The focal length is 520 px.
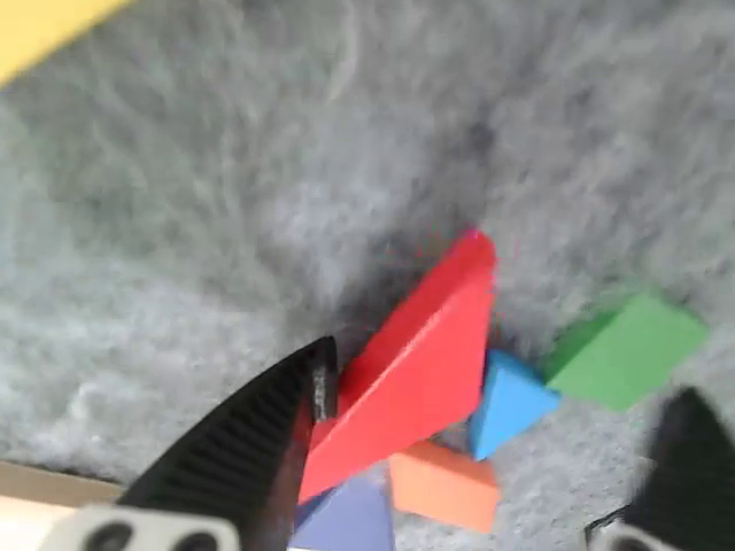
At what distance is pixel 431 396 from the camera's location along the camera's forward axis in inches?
4.99

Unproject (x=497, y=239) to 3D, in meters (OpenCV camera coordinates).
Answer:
(0.031, -0.007, 0.119)

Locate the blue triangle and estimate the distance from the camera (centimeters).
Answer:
[512, 402], 14.5 centimeters

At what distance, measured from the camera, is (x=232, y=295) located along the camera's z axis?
116 millimetres

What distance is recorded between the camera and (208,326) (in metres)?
0.121

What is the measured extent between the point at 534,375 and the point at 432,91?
0.285 ft

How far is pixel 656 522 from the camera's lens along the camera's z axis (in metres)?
0.075

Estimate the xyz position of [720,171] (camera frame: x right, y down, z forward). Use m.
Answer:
(0.081, -0.022, 0.118)

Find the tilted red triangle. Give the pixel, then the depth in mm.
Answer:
(415, 366), 116 mm

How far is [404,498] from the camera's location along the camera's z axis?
17.0 cm

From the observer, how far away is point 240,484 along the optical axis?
8.3 cm

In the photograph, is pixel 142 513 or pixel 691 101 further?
pixel 691 101

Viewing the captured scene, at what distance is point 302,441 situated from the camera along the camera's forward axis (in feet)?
0.336

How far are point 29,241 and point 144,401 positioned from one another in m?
0.053

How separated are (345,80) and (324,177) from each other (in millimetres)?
19

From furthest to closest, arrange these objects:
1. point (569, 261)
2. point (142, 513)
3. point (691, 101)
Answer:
point (569, 261) > point (691, 101) > point (142, 513)

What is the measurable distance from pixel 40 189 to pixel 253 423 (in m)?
0.056

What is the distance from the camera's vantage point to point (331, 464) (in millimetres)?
131

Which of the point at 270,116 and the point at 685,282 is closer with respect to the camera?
the point at 270,116
